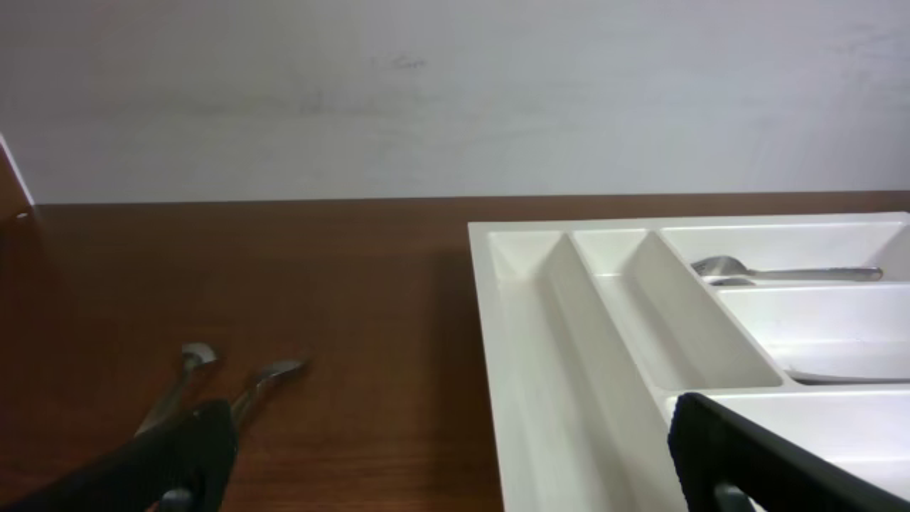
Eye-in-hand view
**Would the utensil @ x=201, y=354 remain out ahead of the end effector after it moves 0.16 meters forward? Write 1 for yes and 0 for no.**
1

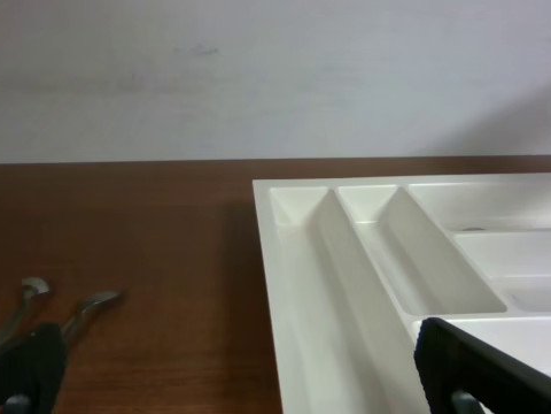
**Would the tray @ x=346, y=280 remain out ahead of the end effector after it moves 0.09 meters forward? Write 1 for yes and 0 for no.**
1

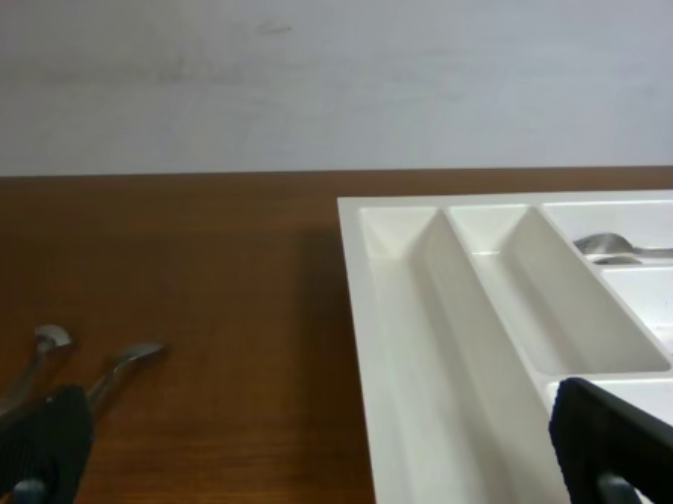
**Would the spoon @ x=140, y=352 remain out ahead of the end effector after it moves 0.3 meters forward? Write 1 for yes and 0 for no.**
0

